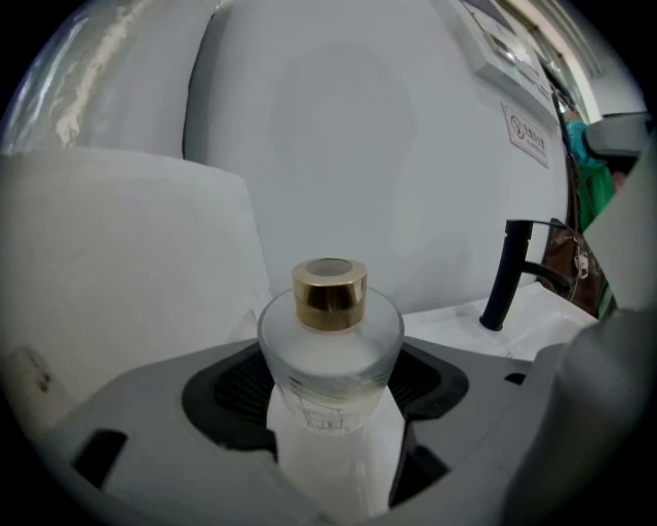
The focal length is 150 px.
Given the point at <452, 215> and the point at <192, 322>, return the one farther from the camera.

The point at <452, 215>.

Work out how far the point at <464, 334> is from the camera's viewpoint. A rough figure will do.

Approx. 200 millimetres.

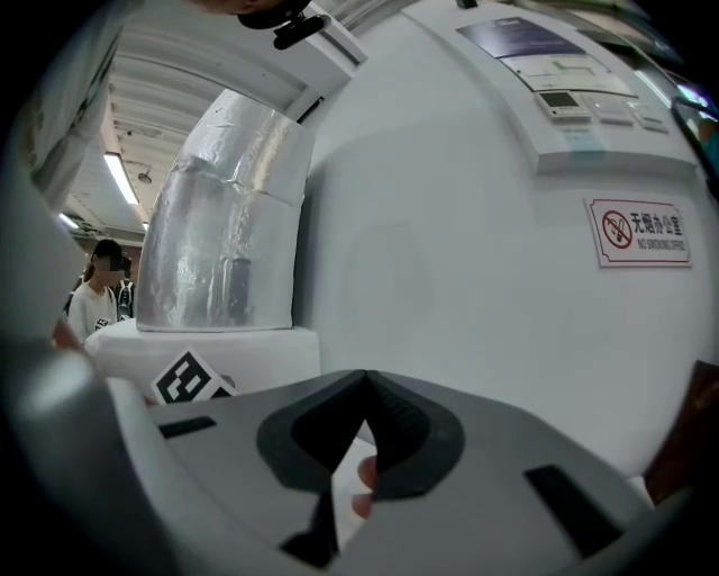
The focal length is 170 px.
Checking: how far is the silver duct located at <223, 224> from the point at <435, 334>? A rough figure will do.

Approx. 485 millimetres.

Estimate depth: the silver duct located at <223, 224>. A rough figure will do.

Approx. 300 millimetres.

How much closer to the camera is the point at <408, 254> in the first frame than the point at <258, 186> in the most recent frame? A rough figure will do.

112 millimetres.

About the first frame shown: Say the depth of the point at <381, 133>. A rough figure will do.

Approx. 187 millimetres.

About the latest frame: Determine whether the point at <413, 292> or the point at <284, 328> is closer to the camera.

The point at <413, 292>.

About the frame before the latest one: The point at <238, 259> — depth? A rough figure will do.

Approx. 162 millimetres.

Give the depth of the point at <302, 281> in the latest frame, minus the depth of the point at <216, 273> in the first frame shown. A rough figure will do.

420 millimetres.

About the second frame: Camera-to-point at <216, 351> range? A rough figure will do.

Approx. 239 millimetres.

